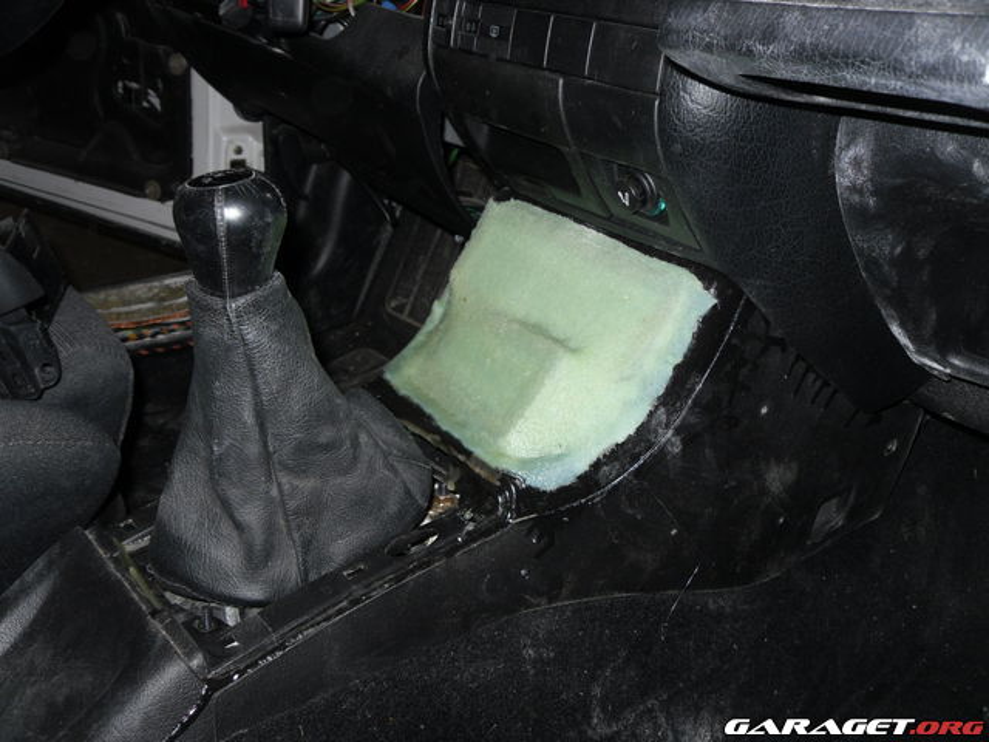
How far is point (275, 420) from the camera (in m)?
0.459
